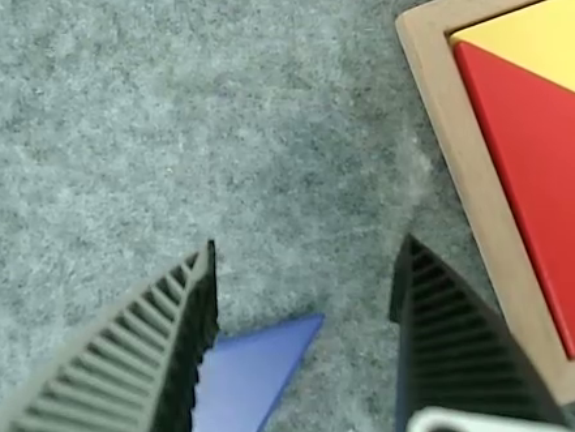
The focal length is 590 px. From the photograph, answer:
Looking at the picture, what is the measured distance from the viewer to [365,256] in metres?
0.18

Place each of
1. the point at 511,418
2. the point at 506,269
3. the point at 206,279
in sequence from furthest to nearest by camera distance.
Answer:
1. the point at 506,269
2. the point at 206,279
3. the point at 511,418

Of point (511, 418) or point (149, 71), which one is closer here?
point (511, 418)

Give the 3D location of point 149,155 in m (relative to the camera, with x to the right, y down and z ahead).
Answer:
(-0.043, -0.019, 0.184)

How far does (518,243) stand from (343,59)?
76mm

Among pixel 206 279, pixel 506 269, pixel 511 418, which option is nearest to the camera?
pixel 511 418

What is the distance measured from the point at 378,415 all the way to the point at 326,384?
0.02 m

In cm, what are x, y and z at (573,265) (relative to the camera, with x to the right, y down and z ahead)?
(8.2, 1.4, 17.1)

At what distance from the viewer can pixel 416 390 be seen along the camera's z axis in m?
0.09

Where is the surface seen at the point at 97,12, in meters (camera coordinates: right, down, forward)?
(-0.061, -0.065, 0.184)

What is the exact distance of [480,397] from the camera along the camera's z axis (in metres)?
0.09

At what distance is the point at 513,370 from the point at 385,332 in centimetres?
9.3

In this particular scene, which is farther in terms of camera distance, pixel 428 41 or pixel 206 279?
pixel 428 41

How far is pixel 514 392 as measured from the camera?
8.6 centimetres

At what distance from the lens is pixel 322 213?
0.18 m

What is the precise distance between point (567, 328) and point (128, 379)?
0.433 ft

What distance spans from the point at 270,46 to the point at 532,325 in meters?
0.11

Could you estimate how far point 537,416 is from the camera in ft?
0.27

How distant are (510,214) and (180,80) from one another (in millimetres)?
108

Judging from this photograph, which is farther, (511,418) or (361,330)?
(361,330)

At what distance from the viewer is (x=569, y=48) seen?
17.2cm

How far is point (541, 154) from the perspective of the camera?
17.2cm

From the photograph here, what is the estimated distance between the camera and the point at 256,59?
7.19 inches
